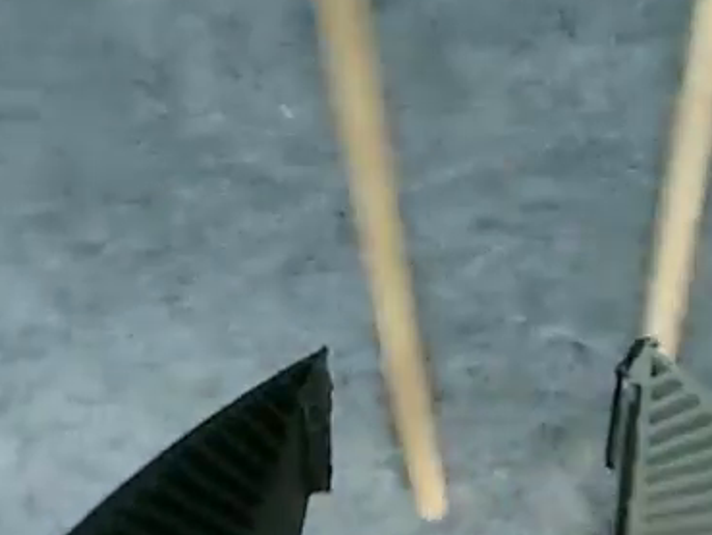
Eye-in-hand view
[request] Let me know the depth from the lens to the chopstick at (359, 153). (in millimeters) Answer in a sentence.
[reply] The chopstick at (359, 153) is at a depth of 143 millimeters.
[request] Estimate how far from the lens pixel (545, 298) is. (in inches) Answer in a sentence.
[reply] From the viewpoint of this photo, pixel (545, 298) is 6.2 inches away.
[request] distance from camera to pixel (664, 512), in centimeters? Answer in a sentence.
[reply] From the lens, pixel (664, 512) is about 9.3 centimeters away.
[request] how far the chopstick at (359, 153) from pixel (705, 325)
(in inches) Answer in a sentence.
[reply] The actual distance between the chopstick at (359, 153) and pixel (705, 325) is close to 2.8 inches.
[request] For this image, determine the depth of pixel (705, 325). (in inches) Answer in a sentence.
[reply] From the lens, pixel (705, 325) is about 6.4 inches away.
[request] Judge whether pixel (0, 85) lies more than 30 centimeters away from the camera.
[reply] no
